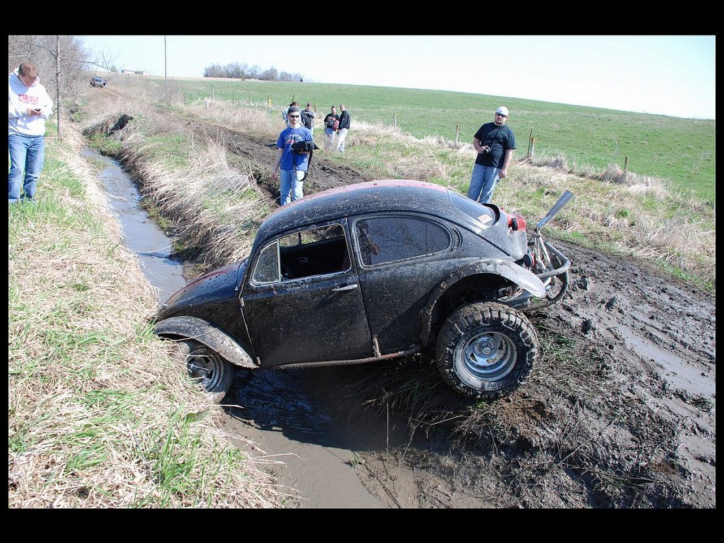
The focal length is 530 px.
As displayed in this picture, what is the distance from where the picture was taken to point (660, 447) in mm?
4031

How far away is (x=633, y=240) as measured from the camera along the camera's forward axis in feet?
31.5

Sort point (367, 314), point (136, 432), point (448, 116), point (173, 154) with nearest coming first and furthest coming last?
point (136, 432) < point (367, 314) < point (173, 154) < point (448, 116)

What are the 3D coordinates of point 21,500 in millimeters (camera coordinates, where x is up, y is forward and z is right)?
(-1354, 3115, -2013)

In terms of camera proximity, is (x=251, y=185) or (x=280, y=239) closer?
(x=280, y=239)

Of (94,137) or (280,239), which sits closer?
(280,239)

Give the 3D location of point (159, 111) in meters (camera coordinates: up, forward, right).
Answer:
(8.53, 28.00, -10.78)

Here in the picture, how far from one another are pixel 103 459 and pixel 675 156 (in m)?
36.6

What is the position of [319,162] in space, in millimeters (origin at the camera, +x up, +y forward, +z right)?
(3496, 16906, -1353)

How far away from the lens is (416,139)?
23719mm

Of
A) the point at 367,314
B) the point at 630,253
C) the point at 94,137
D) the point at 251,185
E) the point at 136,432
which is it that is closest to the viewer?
the point at 136,432

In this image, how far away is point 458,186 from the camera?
537 inches

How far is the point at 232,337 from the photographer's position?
16.4 ft

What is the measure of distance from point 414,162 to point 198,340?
13.0 metres

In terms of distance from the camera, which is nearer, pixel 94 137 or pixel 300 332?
pixel 300 332

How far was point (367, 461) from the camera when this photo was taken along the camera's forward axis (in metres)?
4.84

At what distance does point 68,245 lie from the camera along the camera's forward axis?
681 centimetres

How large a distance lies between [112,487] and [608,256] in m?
7.97

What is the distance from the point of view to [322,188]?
12.6m

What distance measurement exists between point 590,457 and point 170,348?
3.78 m

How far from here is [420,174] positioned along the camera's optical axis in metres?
15.0

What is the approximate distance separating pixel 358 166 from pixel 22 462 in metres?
14.1

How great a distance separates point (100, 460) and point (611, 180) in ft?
50.7
